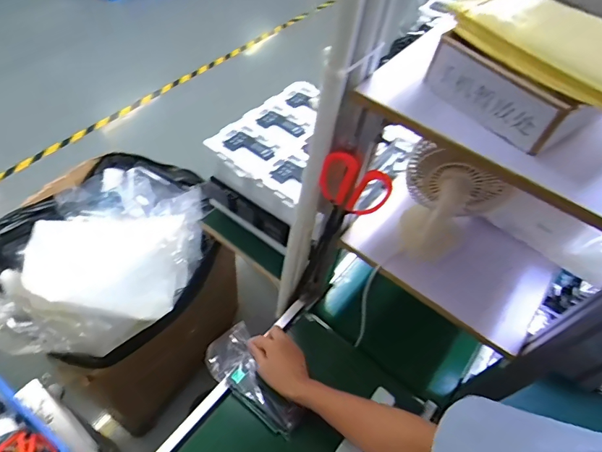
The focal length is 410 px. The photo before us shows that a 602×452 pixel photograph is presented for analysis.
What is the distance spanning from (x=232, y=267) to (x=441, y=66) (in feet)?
3.310

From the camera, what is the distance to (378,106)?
19.15 inches

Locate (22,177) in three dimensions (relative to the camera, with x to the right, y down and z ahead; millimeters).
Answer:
(-1294, -224, 1843)

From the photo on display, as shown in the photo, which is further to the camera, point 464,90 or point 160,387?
point 160,387

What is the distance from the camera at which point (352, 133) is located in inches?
20.98

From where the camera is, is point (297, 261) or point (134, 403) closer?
point (297, 261)

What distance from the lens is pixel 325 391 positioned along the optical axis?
59.4 centimetres

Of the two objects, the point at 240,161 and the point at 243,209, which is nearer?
the point at 240,161

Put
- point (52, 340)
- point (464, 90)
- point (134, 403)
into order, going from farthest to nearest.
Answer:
point (134, 403) → point (52, 340) → point (464, 90)

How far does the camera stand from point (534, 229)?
2.175 feet

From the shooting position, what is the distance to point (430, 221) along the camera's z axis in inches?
26.88

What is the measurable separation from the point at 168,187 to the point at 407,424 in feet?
3.039

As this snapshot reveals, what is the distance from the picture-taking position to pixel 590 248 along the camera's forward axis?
0.633 meters

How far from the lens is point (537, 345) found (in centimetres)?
56.6

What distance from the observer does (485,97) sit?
45.9 cm

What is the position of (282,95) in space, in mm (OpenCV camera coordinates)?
(-45, -307, 970)

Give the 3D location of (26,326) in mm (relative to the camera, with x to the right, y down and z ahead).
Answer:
(-592, 216, 855)

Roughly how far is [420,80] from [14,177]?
6.461ft

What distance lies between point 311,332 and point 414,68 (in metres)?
0.496

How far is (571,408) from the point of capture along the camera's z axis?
819mm

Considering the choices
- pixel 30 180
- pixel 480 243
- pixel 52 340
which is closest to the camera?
pixel 480 243

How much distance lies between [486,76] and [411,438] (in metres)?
0.414

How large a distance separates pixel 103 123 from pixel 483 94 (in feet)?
6.979
